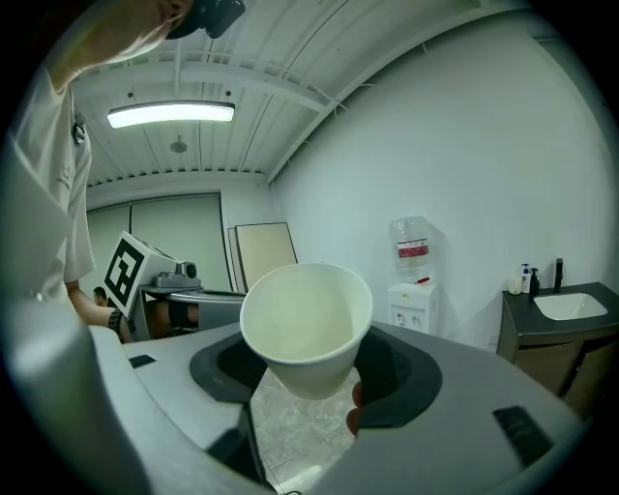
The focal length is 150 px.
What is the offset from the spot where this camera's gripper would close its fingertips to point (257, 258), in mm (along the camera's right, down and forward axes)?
(-799, 130, 2030)

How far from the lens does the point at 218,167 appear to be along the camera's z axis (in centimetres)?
214.8

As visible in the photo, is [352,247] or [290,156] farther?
[290,156]

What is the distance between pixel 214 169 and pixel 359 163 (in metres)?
2.409

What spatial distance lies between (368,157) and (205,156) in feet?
7.613

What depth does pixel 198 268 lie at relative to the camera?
2026mm

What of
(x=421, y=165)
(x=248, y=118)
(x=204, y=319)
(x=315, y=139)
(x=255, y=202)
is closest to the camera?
(x=204, y=319)

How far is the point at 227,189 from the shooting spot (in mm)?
2335

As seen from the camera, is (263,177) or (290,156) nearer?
(290,156)

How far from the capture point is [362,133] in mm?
1176

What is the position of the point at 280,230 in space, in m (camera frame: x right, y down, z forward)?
(-0.526, -0.273, 2.443)

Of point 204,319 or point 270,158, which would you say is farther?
point 270,158

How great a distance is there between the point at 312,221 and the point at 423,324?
64.06 inches

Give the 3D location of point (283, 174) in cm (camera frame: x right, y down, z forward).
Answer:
(-48.1, -128.3, 241.9)

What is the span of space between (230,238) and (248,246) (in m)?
0.388

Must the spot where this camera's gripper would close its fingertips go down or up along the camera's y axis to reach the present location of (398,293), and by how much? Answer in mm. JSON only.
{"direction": "down", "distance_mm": 251}

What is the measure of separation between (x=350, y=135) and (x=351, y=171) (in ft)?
1.322

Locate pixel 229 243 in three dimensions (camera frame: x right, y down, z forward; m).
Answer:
(-1.334, -0.057, 2.220)

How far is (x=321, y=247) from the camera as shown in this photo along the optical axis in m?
1.872

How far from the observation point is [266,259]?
220.0 centimetres

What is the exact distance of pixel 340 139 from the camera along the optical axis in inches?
54.61

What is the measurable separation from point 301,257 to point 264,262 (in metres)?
0.575

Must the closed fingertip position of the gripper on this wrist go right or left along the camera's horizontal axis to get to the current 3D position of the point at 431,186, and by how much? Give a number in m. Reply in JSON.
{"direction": "right", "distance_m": 0.862}

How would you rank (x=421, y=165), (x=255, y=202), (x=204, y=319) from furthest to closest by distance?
(x=255, y=202) > (x=421, y=165) > (x=204, y=319)

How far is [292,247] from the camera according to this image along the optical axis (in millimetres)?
2467

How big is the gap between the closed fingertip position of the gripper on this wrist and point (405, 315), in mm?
1030

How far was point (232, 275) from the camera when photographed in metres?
2.208
